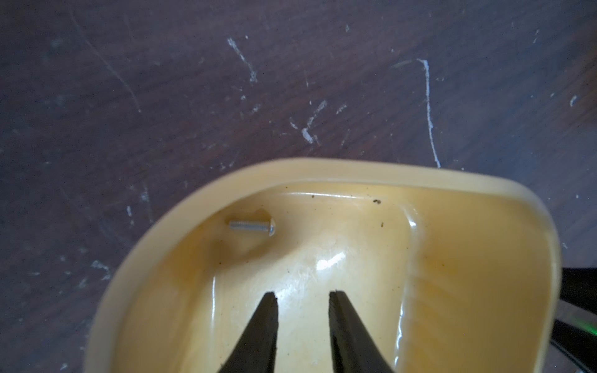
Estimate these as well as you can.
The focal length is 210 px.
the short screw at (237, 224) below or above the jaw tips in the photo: Above.
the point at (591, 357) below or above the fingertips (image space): Below.
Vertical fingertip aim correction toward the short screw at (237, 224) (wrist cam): Up.
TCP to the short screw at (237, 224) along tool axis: 3 cm.
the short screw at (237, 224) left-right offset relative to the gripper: 3 cm left.
